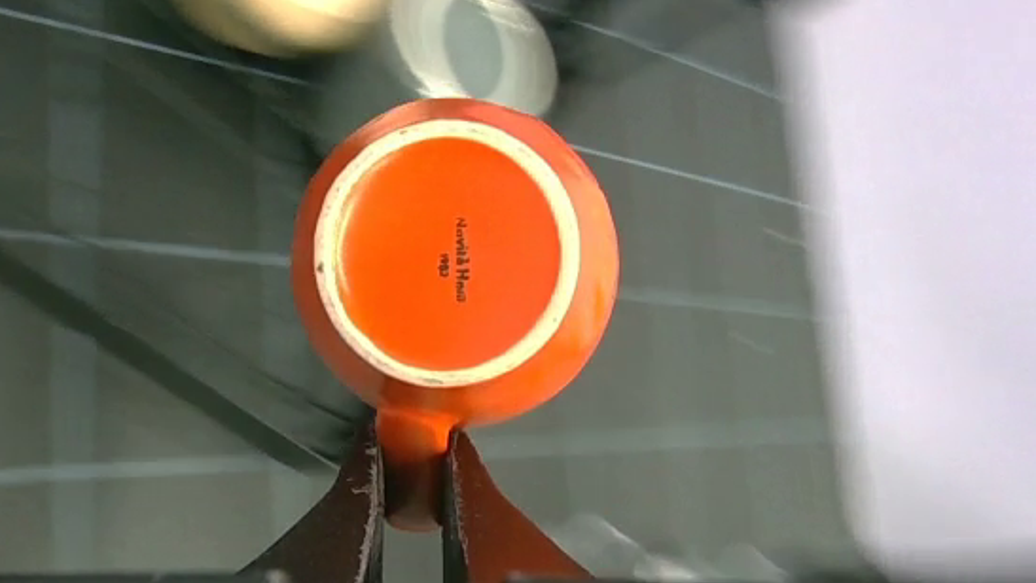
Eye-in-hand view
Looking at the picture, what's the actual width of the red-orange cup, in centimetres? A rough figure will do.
5
